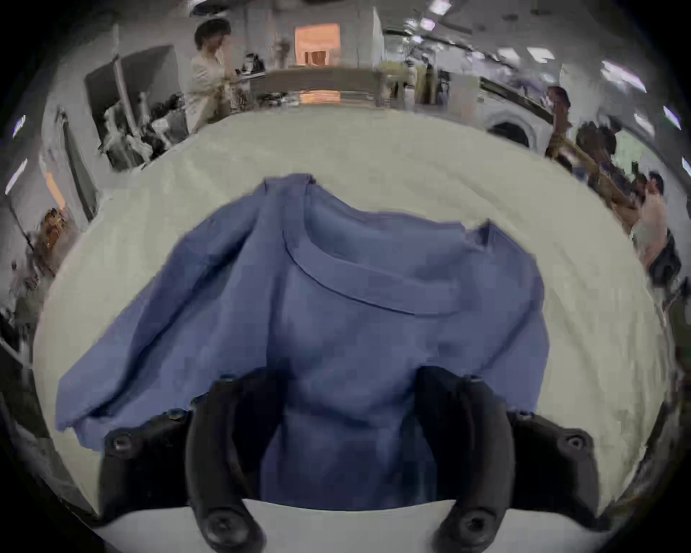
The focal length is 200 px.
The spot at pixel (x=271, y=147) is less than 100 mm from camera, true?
no

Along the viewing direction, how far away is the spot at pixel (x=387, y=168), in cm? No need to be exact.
about 17 cm

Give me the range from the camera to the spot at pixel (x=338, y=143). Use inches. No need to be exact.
about 8 in

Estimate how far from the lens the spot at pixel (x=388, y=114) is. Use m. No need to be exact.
about 0.34 m

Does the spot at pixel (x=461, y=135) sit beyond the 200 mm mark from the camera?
yes

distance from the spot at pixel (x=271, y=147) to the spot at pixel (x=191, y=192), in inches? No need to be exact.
about 4 in

